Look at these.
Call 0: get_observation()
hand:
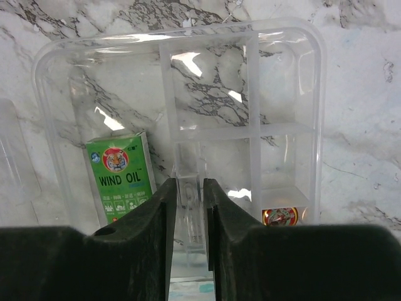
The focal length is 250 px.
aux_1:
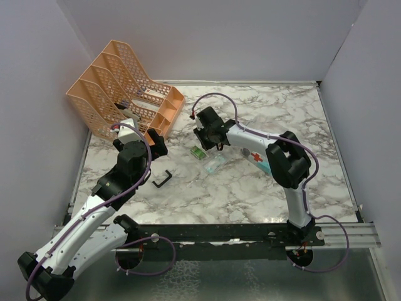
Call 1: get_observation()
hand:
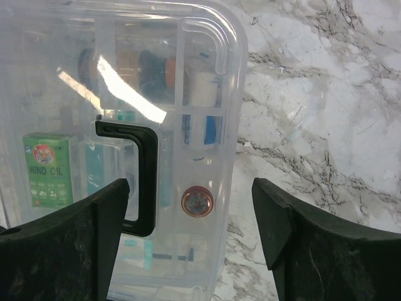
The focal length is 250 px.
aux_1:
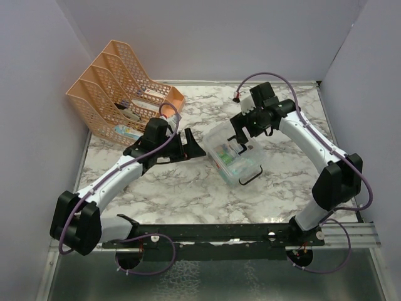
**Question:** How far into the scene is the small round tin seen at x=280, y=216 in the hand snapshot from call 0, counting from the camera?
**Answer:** 6.7 inches

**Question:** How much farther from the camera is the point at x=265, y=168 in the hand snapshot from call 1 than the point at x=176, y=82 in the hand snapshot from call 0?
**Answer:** 5.9 inches

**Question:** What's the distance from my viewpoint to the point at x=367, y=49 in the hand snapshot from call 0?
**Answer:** 5.9 inches

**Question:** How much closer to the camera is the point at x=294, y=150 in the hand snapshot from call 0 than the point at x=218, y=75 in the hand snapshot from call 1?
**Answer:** 4.2 inches

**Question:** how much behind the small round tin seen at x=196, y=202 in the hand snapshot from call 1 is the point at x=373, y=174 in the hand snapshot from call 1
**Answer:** 4.0 inches

